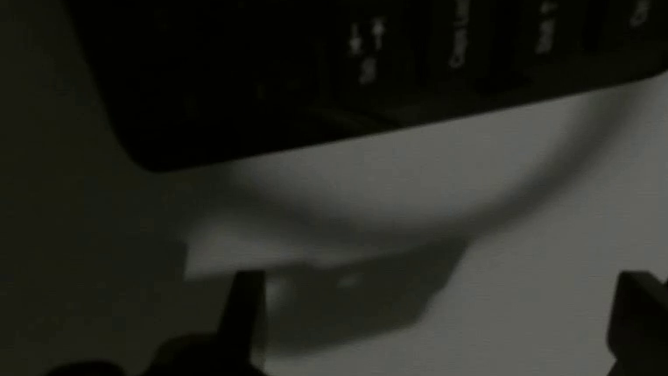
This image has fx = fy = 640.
Looking at the spot at (x=302, y=208) and the spot at (x=433, y=86), the one further back is the spot at (x=302, y=208).
Between the spot at (x=394, y=129) and the spot at (x=118, y=348), the one that comes first in depth is the spot at (x=394, y=129).
Of the spot at (x=512, y=318) and the spot at (x=563, y=123), the camera is farther from the spot at (x=512, y=318).
A straight line from the spot at (x=118, y=348) to the spot at (x=512, y=318) would be 14.2cm long.
Measured from the camera, the spot at (x=520, y=138) is 17.7cm away.
From the spot at (x=302, y=208) to the spot at (x=433, y=86) it is 5.7cm.
